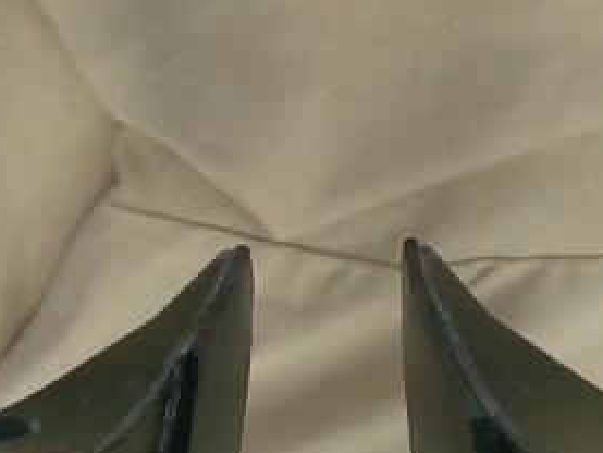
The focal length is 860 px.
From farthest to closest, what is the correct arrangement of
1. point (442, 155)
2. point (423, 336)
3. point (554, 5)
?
point (442, 155) > point (554, 5) > point (423, 336)

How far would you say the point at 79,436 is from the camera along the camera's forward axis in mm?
73

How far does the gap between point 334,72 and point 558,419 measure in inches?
5.26

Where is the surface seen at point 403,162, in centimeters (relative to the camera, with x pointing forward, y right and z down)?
(21.2, 2.6, -1.6)

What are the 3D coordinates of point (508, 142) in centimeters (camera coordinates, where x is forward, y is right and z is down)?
(21.0, 5.2, -2.1)

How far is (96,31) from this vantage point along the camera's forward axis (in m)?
0.19

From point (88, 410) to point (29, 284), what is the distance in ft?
0.46

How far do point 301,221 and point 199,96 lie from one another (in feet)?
0.13

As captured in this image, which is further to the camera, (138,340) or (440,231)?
(440,231)

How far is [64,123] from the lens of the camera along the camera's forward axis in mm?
200

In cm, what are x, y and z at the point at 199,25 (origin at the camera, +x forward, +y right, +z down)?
(18.9, -2.3, -4.5)

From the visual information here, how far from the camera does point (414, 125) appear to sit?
20.7cm

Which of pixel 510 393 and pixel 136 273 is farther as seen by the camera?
pixel 136 273

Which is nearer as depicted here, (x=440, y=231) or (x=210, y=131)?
(x=210, y=131)

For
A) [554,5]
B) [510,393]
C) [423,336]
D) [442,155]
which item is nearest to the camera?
[510,393]

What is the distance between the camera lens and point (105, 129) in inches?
7.92

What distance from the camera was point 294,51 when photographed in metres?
0.20

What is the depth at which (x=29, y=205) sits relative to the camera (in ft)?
0.68

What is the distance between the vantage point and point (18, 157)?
201 mm

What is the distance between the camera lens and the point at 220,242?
214 millimetres

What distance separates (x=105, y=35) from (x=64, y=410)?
0.12m

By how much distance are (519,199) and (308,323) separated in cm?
6.5

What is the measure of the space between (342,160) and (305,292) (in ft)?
0.12
